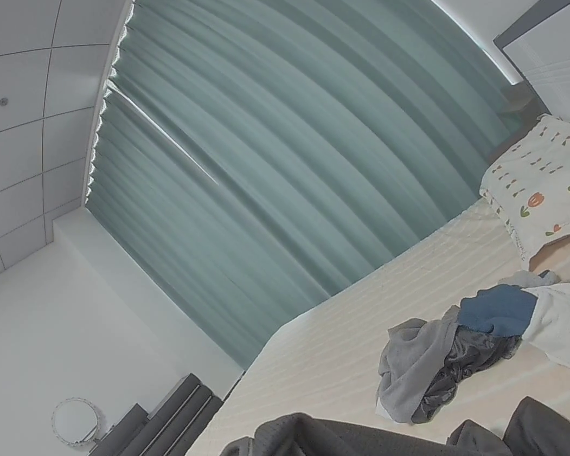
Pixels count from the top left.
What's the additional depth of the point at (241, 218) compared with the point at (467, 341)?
5.5 feet.

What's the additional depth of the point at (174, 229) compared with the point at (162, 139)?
1.2 feet.

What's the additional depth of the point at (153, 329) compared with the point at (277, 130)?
3.0 feet.

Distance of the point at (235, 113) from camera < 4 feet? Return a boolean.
False

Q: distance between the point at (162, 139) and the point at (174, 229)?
2.7 feet.

